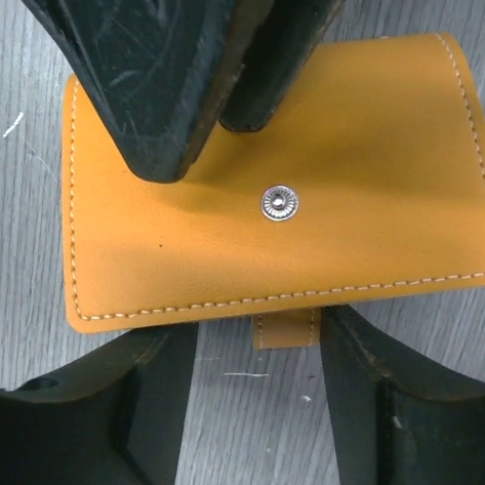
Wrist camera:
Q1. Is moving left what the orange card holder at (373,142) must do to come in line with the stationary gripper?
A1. Yes

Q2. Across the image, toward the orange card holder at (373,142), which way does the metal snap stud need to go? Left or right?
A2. Right

